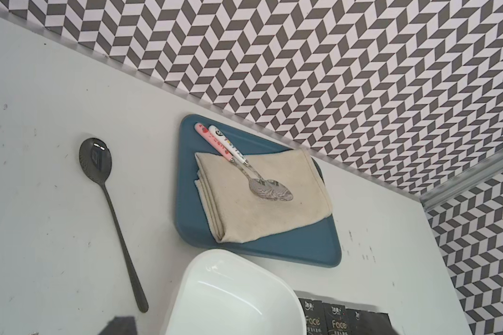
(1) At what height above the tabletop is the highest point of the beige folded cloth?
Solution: 0.031 m.
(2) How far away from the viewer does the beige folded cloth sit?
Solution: 0.473 m.
